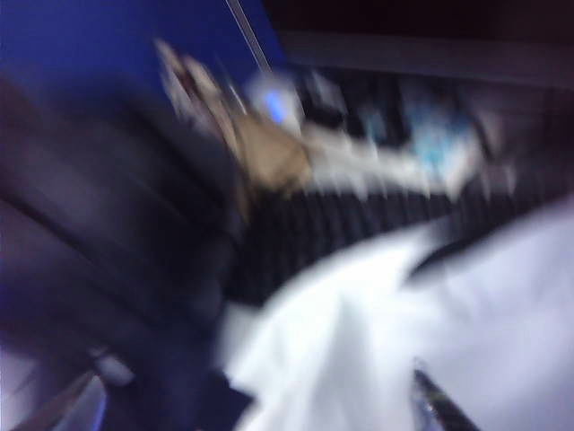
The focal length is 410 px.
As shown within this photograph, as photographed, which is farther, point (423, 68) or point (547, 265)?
point (423, 68)

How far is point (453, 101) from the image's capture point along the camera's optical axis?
42.6 cm

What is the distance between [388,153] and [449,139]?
0.060 metres

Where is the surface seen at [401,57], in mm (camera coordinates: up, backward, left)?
(125, -325, -87)

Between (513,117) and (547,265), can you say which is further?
(513,117)

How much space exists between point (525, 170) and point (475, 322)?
0.170m

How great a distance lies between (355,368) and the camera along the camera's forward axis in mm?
259

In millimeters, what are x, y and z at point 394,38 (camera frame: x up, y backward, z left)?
(136, -317, -79)

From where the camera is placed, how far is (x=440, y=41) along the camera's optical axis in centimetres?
29.3

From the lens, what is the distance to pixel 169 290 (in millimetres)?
338

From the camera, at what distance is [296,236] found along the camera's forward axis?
386 mm

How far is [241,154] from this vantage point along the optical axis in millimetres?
425

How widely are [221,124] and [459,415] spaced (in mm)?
394

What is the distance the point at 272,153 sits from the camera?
0.449 m

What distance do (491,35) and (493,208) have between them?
13.3 centimetres

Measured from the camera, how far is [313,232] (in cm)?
38.5

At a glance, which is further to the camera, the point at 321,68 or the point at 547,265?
the point at 321,68

